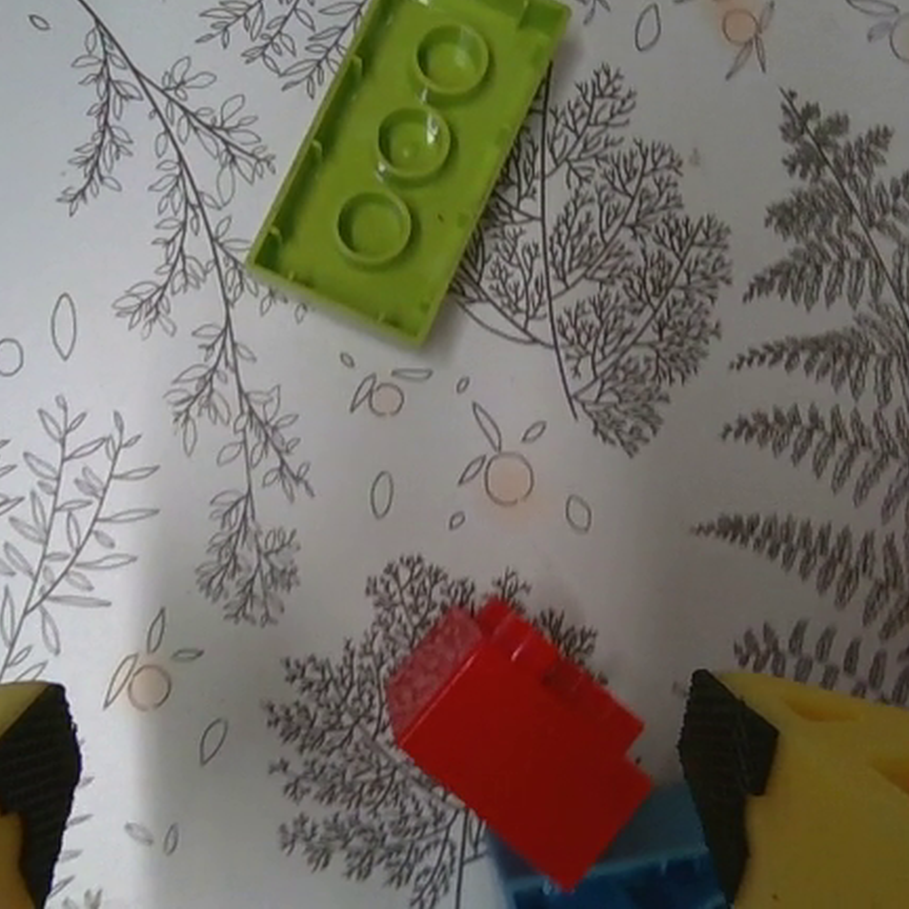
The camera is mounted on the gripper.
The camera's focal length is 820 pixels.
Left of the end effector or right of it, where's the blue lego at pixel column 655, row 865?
right

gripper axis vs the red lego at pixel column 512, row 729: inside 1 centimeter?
no

